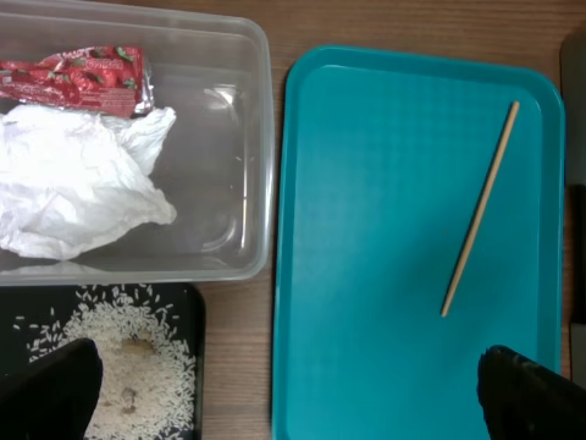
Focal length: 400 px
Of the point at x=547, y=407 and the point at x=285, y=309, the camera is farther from the point at x=285, y=309.
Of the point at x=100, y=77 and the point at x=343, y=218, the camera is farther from the point at x=343, y=218.
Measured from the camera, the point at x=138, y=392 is 35.4 centimeters away.
